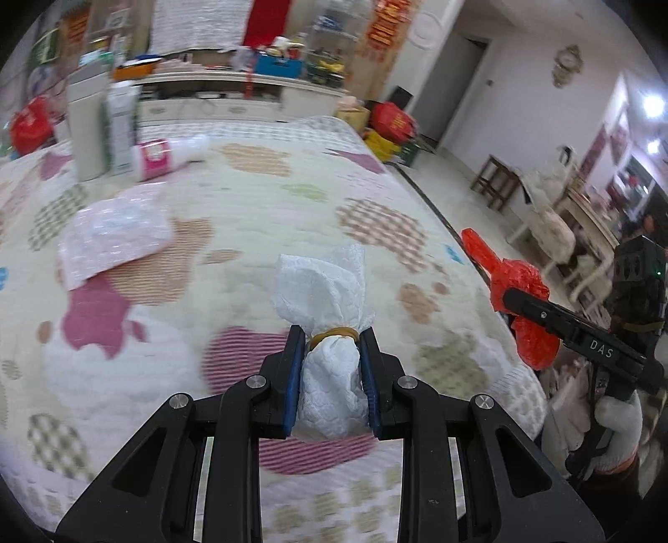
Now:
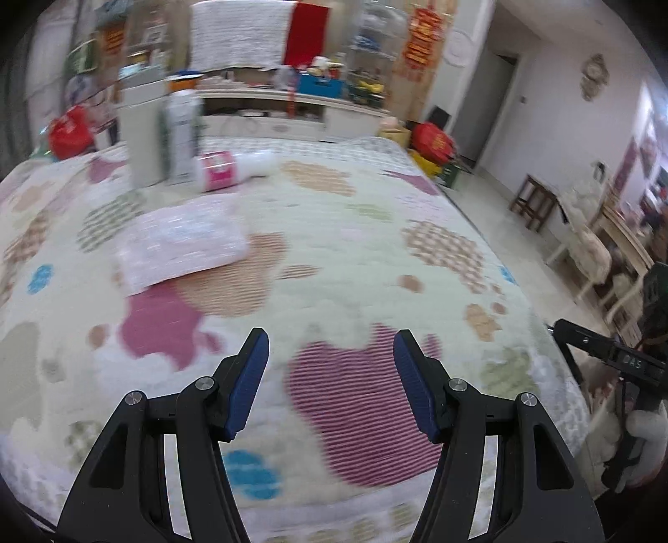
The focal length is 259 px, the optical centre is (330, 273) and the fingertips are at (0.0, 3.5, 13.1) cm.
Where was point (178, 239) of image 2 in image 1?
[109, 232]
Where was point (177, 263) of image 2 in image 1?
[108, 256]
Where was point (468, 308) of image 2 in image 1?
[403, 289]
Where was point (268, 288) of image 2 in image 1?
[190, 274]
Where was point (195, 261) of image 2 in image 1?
[123, 252]
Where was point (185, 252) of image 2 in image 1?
[115, 244]
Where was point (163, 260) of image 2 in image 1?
[96, 254]
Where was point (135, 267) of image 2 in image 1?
[74, 263]
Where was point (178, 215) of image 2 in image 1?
[110, 208]
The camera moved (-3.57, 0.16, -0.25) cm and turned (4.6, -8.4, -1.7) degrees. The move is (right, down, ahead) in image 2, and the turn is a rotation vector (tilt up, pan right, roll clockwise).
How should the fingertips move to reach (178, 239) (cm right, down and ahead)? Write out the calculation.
Same point in image 1: (109, 232)
Lens distortion: too large to triangulate
Depth by eye ~ 19.1 cm
Right of the camera ~ -12.9 cm
Down from the camera ~ -2.9 cm
Offset = (right, down, depth) - fingertips = (-12.9, -2.9, 19.1) - (0.0, 3.5, 13.1) = (-12.9, -6.4, 6.0) cm
Is that point where the fingertips would close? no
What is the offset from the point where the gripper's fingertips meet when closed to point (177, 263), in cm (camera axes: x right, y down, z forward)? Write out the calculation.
Same point in image 1: (108, 256)
Lens distortion: too large to triangulate
Depth by eye ~ 18.9 cm
Right of the camera ~ -12.8 cm
Down from the camera ~ -0.8 cm
Offset = (right, down, depth) - fingertips = (-12.8, -0.8, 18.9) - (0.0, 3.5, 13.1) = (-12.8, -4.3, 5.8) cm
Is that point where the fingertips would close? no
